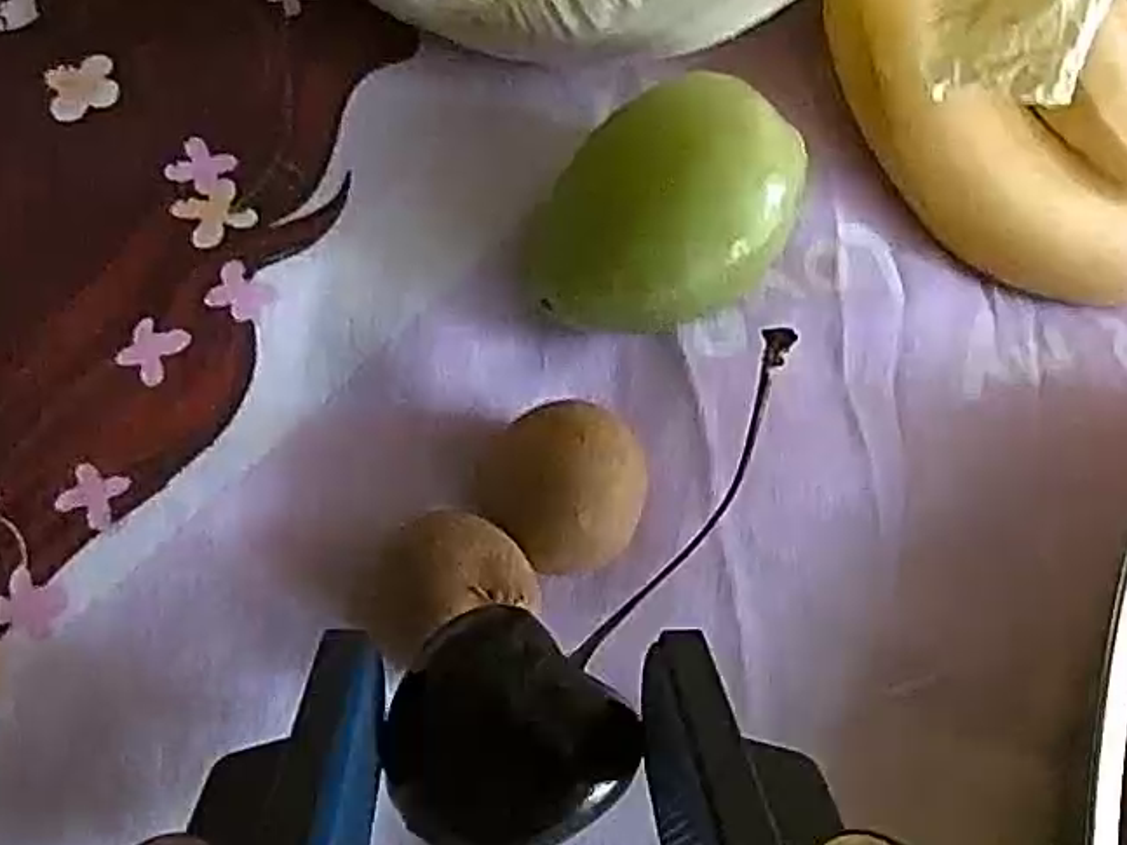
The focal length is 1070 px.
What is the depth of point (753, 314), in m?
0.20
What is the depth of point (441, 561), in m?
0.15
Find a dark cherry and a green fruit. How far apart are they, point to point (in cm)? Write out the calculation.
Dark cherry: pixel (502, 744), depth ≈ 11.5 cm
Green fruit: pixel (676, 202), depth ≈ 16.7 cm
Gap across the image ≈ 7.5 cm
Depth gap = 16.7 − 11.5 = 5.2 cm
Total distance = √(gap across the image² + depth gap²) = √(7.5² + 5.2²) = 9.1 cm
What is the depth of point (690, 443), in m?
0.18
